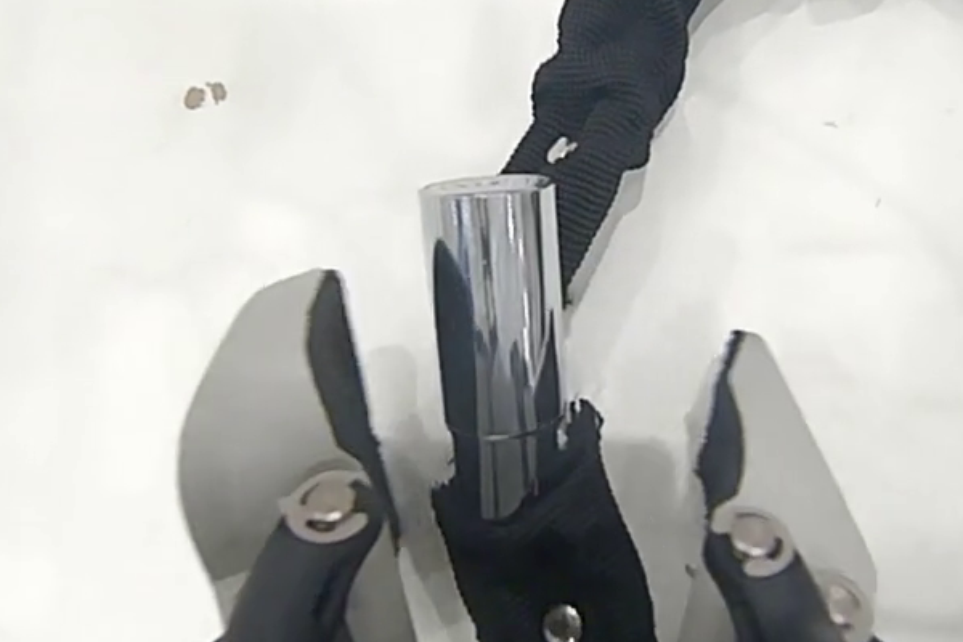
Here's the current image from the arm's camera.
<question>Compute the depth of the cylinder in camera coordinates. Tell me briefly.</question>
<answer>From the lens, the cylinder is about 4.3 in away.</answer>
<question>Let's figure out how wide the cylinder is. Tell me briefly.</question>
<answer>The cylinder has a width of 0.7 in.</answer>
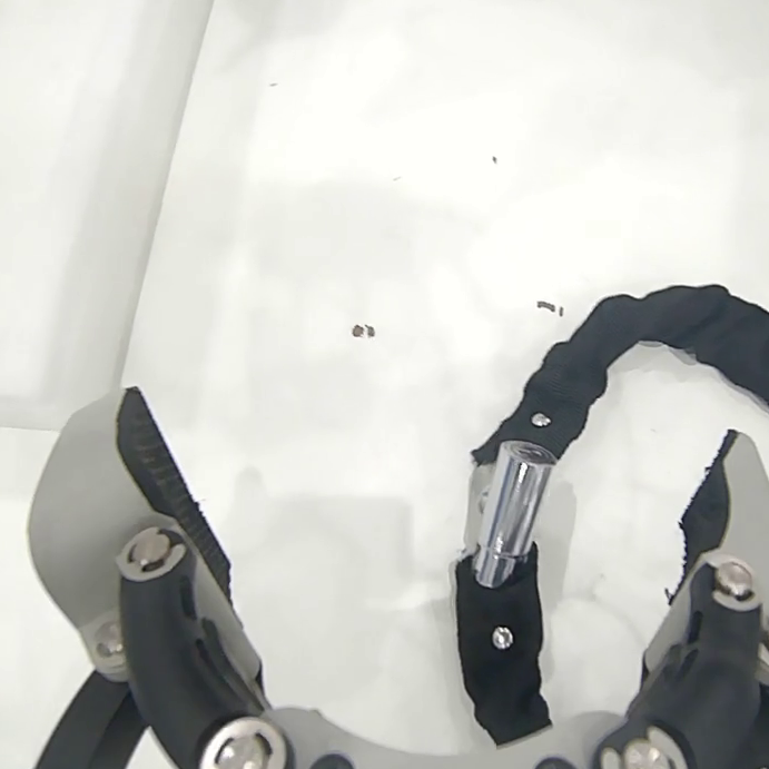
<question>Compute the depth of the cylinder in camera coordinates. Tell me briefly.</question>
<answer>From the lens, the cylinder is about 6.7 in away.</answer>
